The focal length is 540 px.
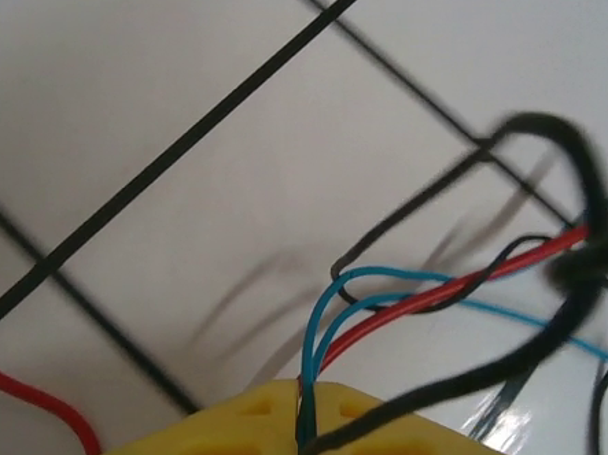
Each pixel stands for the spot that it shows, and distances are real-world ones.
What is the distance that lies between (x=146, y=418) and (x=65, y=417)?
0.017m

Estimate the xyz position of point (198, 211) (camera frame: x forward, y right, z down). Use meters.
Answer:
(0.132, -0.026, -0.004)

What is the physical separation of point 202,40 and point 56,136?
45 millimetres

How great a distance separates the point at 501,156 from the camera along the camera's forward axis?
0.149 m

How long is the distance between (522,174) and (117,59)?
4.42 inches

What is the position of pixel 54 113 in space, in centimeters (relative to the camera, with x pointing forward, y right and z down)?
(13.2, -6.2, -2.8)

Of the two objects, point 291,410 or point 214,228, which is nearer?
point 291,410

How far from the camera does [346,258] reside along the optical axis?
13.5 centimetres

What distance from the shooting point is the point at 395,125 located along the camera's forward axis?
146 mm

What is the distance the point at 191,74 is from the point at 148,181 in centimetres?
3.1

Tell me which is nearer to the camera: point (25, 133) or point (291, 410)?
point (291, 410)

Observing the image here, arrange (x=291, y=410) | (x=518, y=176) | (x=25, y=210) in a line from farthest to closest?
1. (x=518, y=176)
2. (x=25, y=210)
3. (x=291, y=410)

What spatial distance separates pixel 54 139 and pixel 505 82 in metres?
0.123

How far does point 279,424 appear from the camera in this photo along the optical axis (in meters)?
0.076

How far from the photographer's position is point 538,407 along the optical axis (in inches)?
5.24

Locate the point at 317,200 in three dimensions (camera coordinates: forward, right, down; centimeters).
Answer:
(13.7, 0.3, -0.7)

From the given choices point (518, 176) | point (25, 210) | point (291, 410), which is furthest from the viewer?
point (518, 176)

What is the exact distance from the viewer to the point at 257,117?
0.461 ft

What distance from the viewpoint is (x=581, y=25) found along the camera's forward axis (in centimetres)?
16.4

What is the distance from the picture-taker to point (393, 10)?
15.5 centimetres

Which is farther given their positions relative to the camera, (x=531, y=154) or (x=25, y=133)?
(x=531, y=154)

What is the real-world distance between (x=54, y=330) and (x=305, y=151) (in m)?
0.073

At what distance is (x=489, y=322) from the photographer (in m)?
0.136
